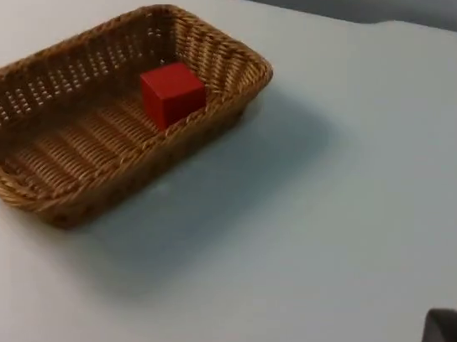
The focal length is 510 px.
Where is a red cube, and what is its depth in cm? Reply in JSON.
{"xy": [171, 93], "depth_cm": 50.9}
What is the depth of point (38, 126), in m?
0.544
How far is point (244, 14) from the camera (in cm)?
73.3
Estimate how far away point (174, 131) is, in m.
0.471
